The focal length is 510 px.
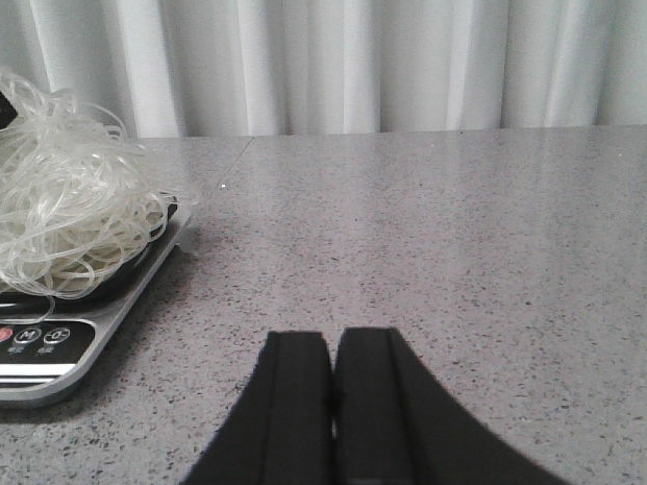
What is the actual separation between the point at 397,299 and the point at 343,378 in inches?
9.01

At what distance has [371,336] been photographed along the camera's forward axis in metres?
0.104

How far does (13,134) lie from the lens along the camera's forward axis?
0.950 ft

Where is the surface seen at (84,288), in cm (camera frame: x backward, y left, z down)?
(-27.0, 12.5, 2.4)

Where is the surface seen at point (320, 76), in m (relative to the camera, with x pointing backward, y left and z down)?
(-0.701, 0.004, -0.228)

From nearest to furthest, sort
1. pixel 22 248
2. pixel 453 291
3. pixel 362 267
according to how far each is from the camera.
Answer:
pixel 22 248 < pixel 453 291 < pixel 362 267

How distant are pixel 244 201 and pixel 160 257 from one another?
0.150 metres

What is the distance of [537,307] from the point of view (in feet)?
1.001

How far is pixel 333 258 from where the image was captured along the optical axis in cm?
36.7

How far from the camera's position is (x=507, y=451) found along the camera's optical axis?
0.070 meters

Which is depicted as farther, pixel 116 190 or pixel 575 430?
pixel 116 190

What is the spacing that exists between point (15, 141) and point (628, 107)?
0.701m

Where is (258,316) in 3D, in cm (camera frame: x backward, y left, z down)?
(-30.5, 3.8, 4.4)

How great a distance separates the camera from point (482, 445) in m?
0.070

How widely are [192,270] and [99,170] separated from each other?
3.76 inches

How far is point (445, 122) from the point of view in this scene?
69.8 cm

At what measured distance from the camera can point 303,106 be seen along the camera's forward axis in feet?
2.362

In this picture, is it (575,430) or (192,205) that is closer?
(575,430)

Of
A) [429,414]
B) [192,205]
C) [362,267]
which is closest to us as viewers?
[429,414]

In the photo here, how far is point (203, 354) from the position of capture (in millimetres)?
275

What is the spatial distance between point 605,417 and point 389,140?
468 millimetres

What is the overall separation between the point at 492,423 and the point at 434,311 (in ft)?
0.282

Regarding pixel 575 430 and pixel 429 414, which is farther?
pixel 575 430
